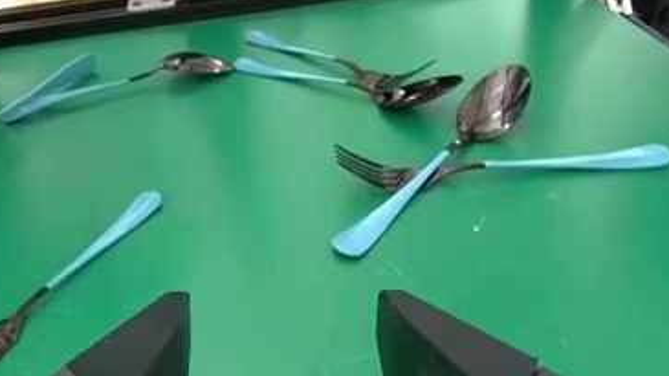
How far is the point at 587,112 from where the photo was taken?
1.449 ft

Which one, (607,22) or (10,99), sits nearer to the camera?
(10,99)

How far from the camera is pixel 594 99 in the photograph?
45.4 centimetres

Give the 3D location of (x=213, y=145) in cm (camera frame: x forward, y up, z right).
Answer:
(42.7, 3.1, -8.9)

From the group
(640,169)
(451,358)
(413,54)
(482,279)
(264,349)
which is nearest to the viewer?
(451,358)

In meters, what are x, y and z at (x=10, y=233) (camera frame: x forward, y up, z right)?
(0.355, -0.029, -0.209)

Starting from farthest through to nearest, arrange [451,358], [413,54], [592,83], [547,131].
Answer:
[413,54]
[592,83]
[547,131]
[451,358]

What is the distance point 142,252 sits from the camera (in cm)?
34.1

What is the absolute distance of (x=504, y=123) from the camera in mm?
413

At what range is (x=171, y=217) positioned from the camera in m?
0.365

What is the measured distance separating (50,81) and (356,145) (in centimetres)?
27.5

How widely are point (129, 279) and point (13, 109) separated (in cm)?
23.7

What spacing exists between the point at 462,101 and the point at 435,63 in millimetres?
88

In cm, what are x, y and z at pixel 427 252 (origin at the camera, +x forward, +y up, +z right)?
(33.8, -3.6, 5.0)

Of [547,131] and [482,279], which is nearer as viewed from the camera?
[482,279]

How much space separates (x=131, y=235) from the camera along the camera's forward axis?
13.88 inches

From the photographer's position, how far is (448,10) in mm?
590

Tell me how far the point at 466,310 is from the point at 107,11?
49.9cm

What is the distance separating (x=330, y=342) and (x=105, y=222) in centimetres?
16.9

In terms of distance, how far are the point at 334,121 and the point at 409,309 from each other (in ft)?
1.166

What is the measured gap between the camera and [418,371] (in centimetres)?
9.0

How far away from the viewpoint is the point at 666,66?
0.486 metres

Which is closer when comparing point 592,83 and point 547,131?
point 547,131
